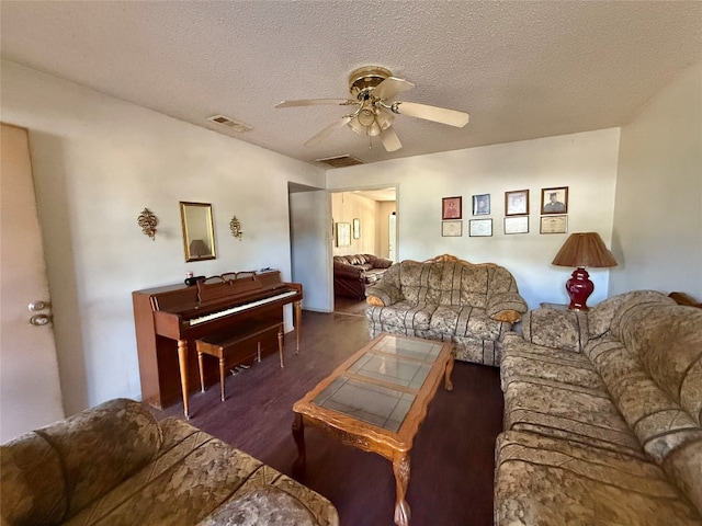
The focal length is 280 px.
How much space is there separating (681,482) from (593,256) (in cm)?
214

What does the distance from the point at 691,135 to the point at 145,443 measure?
3.56 metres

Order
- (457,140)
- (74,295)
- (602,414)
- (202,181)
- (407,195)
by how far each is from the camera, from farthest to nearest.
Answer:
(407,195)
(457,140)
(202,181)
(74,295)
(602,414)

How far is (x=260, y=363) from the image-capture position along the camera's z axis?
3.04 metres

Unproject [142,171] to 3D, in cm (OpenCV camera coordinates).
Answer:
(-173, -76, 234)

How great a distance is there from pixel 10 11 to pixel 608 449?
132 inches

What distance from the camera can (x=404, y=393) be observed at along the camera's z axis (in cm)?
167

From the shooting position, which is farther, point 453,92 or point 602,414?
point 453,92

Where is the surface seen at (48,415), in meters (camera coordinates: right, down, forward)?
(-1.96, 0.99, 1.84)

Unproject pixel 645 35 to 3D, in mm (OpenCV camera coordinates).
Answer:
(1620, -1252, 1559)

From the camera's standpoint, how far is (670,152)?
2113mm

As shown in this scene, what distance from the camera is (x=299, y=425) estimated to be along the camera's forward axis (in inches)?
61.1

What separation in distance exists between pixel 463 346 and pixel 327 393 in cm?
183

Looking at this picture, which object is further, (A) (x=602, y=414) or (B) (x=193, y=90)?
(B) (x=193, y=90)

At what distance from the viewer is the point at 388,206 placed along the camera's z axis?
923cm

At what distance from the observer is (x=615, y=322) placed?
1.94 m

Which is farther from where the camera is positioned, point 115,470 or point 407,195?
point 407,195

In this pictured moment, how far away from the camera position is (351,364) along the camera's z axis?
203cm

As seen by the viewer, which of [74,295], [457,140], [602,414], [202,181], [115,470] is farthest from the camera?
[457,140]

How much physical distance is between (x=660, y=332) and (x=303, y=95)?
8.80 feet

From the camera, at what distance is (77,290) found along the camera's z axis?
79.9 inches

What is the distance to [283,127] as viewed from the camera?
9.30 feet

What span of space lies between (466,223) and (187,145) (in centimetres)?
335
